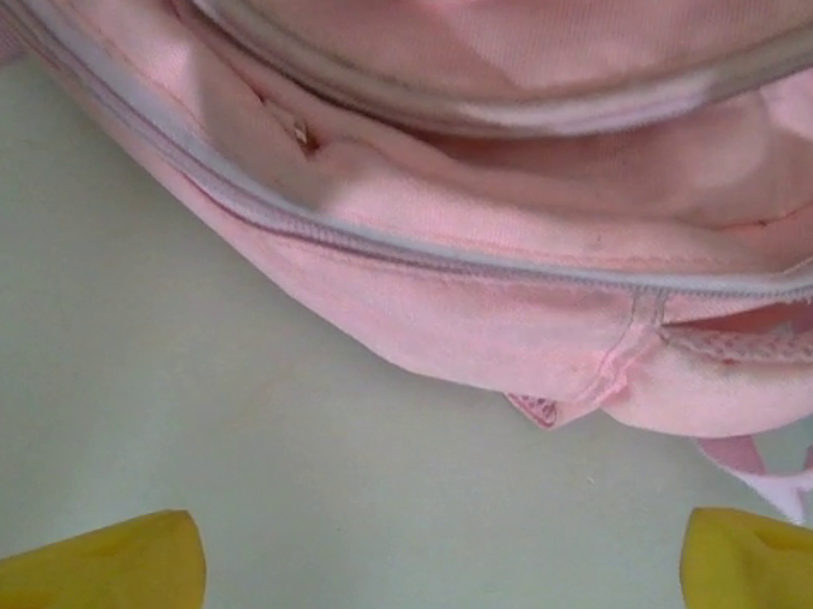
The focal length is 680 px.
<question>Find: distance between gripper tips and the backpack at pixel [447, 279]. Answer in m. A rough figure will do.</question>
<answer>About 0.06 meters.</answer>
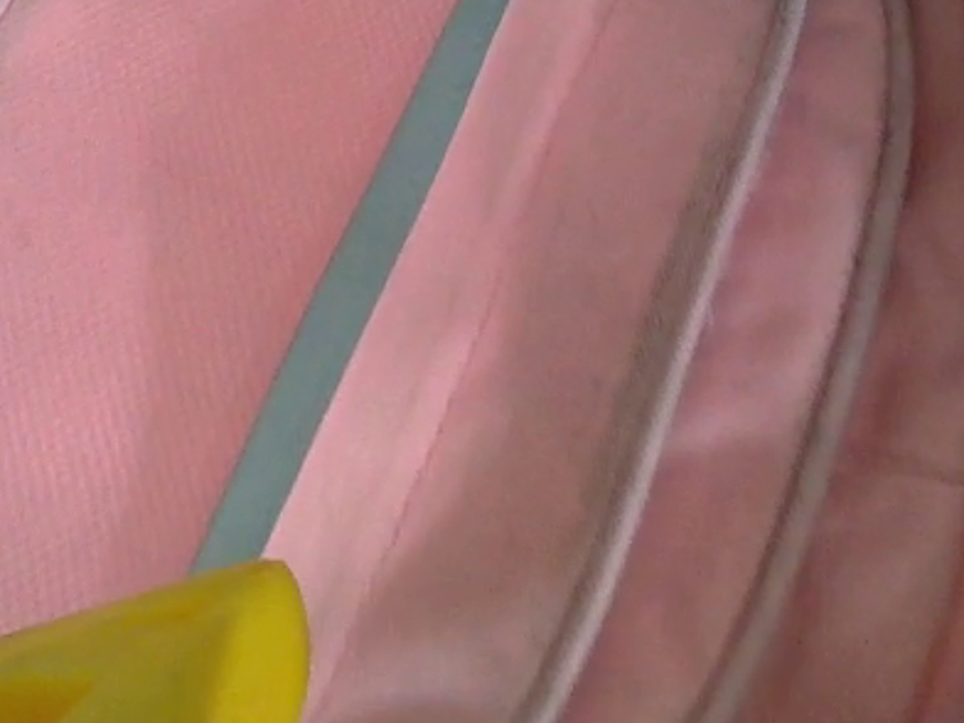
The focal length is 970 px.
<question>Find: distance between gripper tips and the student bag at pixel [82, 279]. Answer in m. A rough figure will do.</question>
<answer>About 0.13 meters.</answer>
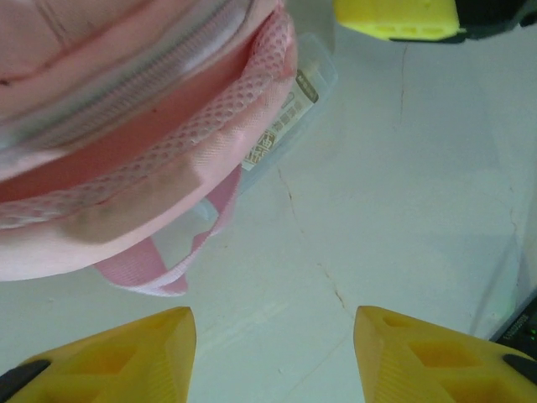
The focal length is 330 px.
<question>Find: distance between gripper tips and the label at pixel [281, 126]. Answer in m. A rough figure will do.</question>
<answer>About 0.13 meters.</answer>
